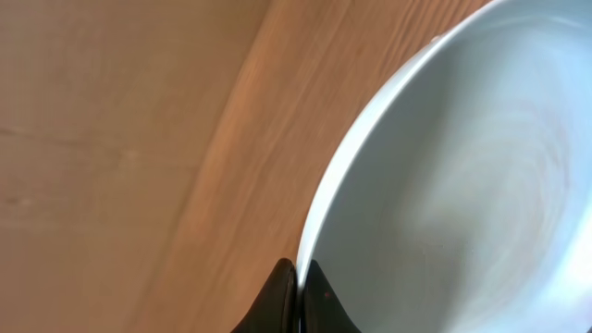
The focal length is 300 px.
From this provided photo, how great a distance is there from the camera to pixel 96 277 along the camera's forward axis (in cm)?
54.1

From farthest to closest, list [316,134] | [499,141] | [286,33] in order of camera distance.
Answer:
[286,33], [316,134], [499,141]

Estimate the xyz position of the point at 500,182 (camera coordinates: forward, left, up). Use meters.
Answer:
(0.127, -0.087, -0.006)

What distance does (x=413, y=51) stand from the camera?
12.57 inches

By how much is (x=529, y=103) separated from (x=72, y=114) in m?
0.49

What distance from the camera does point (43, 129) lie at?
39.5 centimetres

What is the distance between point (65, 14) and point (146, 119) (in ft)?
0.53

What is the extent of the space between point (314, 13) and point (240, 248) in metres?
0.36

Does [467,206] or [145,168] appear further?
[145,168]

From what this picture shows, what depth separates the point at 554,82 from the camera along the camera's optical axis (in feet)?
0.36

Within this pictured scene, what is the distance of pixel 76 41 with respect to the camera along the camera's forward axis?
373 millimetres

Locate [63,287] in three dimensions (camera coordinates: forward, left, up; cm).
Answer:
(51.3, 40.4, -20.6)

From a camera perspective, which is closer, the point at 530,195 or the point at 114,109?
the point at 530,195

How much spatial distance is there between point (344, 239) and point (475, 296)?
88 millimetres

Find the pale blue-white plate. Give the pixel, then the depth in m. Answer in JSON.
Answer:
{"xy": [462, 185], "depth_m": 0.120}

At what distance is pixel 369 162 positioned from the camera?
0.10 metres

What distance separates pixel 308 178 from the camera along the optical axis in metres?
0.39

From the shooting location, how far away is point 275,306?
0.06 m
